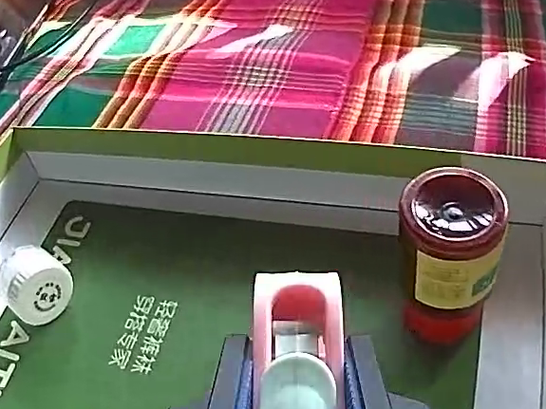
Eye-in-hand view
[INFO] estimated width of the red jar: 27 mm
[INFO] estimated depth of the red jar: 157 mm
